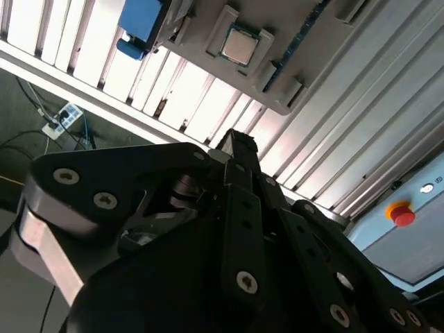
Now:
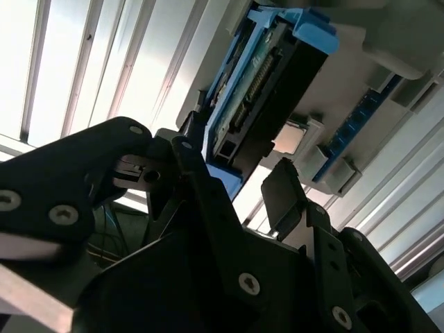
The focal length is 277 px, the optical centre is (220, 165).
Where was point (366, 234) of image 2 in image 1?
[318, 164]
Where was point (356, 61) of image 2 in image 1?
out of view
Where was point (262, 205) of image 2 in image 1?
[222, 124]
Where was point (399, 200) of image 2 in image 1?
[348, 128]
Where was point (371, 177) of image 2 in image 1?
[321, 101]
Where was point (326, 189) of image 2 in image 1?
[279, 108]
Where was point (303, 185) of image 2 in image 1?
[259, 105]
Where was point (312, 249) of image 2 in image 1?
on the gripper
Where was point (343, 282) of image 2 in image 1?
on the gripper
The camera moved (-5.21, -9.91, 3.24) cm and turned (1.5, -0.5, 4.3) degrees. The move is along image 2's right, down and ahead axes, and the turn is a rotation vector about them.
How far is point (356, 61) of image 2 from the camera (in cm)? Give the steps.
Match in image 1: out of view, so can't triangulate
Estimated depth ≈ 25.4 cm
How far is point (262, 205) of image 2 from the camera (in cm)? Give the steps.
Match in image 1: (222, 124)
Lens distortion: small
Corrected for the turn = (222, 124) rotated by (-1.5, 0.5, -4.3) degrees = (222, 131)
Parallax in y = 131 − 205 = -74 px
Pixels from centre = 131 − 165 = -34 px
Depth = (focal length × move down − pixels from centre × move ahead) / parallax = (277 × (-9.91) − (-34) × 3.24) / (-74) = (-2745.07 − (-110.16)) / (-74) = -2634.91 / (-74) = 35.6 cm
